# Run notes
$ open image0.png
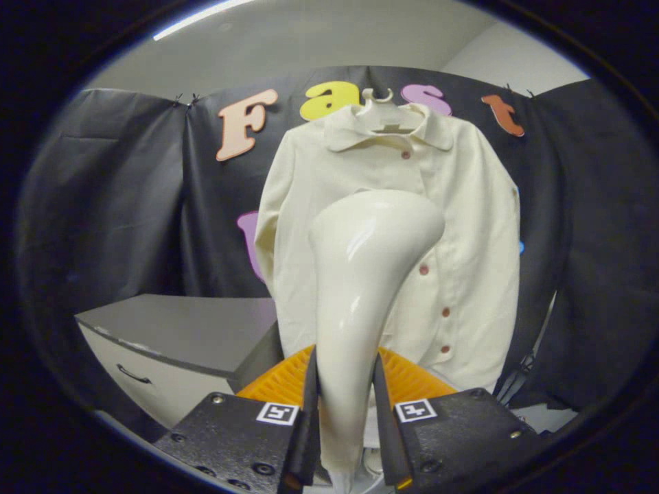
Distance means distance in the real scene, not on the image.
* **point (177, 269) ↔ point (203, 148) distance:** 50 centimeters.
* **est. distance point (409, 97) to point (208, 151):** 70 centimeters.
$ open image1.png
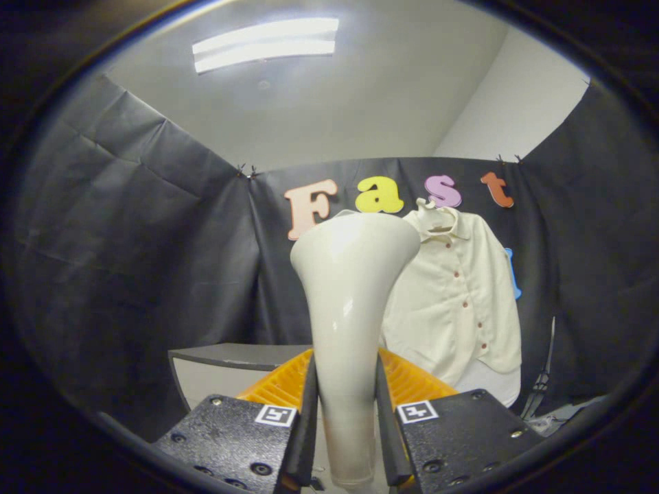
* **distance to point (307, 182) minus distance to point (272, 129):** -81 centimeters.
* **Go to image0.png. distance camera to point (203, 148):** 63 centimeters.
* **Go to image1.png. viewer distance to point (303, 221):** 106 centimeters.
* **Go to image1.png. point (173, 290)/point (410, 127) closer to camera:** Point (173, 290).
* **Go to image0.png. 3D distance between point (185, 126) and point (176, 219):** 44 centimeters.
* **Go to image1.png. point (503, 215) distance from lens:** 97 centimeters.
